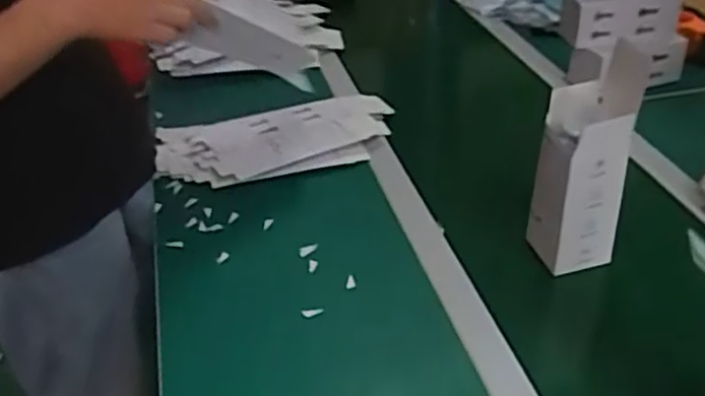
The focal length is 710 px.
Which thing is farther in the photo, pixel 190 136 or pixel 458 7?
pixel 458 7

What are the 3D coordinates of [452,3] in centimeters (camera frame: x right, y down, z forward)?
(21.3, -41.5, 150.4)

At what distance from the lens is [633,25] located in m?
1.130

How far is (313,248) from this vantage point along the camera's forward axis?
0.832 meters

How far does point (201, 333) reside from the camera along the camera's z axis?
0.838m

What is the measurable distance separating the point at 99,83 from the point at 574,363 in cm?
60.9

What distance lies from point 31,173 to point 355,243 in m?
0.362

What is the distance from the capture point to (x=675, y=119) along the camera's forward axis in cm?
111.8

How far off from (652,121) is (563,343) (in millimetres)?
486

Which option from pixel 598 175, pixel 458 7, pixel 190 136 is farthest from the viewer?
pixel 458 7

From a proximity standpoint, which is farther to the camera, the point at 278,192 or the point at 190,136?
the point at 190,136

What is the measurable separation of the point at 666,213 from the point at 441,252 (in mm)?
302

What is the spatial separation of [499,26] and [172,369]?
98.4cm

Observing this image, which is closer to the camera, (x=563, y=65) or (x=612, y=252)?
(x=612, y=252)

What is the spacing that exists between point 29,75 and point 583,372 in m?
0.675

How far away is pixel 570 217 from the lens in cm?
76.7

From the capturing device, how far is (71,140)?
75.6cm

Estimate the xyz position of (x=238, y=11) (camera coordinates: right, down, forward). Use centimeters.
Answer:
(-13.0, -21.2, 80.3)

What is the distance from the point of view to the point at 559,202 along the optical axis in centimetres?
77.0

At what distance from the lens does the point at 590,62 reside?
45.72 inches

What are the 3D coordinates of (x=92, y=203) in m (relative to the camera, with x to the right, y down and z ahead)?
(-0.285, 0.006, 0.775)

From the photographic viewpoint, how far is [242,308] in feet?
2.680

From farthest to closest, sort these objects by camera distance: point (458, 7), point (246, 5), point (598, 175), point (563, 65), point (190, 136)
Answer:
1. point (458, 7)
2. point (563, 65)
3. point (190, 136)
4. point (246, 5)
5. point (598, 175)
